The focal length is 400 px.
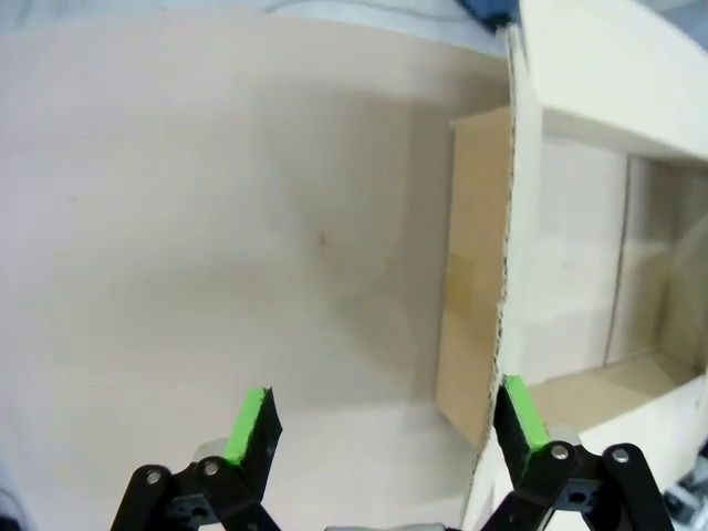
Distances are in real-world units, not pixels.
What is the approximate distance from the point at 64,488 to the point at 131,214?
289 millimetres

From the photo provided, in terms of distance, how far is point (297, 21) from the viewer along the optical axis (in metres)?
0.268

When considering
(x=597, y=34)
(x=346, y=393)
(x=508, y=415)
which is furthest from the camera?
(x=346, y=393)

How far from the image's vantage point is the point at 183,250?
280 mm

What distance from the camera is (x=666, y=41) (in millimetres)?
250

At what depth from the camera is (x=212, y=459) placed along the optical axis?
105 mm

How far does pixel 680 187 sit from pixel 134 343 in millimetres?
627

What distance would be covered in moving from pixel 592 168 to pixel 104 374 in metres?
0.490

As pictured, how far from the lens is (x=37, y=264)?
0.826 ft

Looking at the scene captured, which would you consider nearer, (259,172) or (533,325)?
(259,172)

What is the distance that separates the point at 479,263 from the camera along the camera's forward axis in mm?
277

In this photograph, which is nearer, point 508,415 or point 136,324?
point 508,415

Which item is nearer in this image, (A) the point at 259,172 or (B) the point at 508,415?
(B) the point at 508,415

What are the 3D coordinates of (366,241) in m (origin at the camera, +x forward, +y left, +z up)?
(0.311, -0.010, 0.023)

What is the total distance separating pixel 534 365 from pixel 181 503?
0.363 meters

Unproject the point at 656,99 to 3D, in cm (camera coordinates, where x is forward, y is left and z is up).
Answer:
(24.8, -25.6, 14.6)

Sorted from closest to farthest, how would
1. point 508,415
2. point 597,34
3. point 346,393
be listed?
point 508,415 < point 597,34 < point 346,393

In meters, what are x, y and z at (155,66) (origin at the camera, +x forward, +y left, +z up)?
(0.250, 0.150, 0.154)

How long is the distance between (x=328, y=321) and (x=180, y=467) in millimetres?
192

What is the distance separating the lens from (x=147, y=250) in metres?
0.273

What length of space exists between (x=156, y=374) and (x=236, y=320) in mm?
83

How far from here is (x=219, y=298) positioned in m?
0.292

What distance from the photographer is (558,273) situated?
35.8 cm
